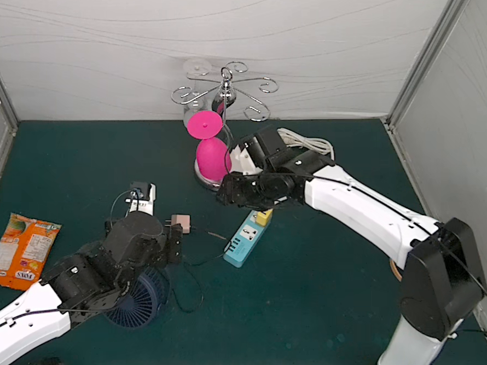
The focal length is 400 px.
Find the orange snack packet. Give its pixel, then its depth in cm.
(23, 248), 93.5 cm
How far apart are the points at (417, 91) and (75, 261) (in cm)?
106.9
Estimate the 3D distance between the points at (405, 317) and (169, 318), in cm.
48.8
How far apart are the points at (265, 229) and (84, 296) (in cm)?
56.8
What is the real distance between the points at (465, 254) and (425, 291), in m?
0.071
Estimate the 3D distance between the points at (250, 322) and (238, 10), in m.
0.733
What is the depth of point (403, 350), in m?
0.594
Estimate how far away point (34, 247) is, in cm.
93.5
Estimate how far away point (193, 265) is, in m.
0.933
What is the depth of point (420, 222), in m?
0.507
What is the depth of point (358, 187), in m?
0.580
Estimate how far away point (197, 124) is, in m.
0.852
